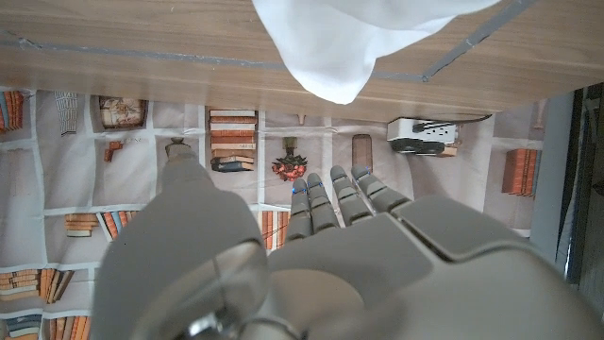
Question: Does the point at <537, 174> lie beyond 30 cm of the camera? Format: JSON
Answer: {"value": true}

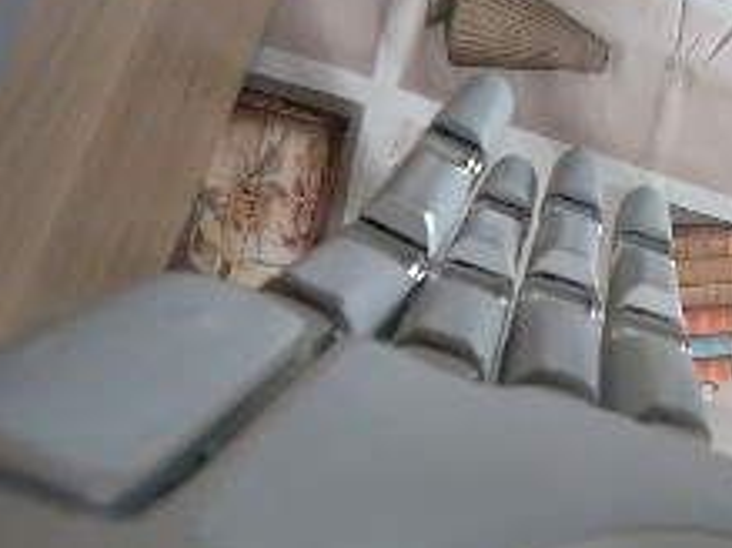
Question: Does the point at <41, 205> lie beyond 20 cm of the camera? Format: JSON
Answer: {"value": true}

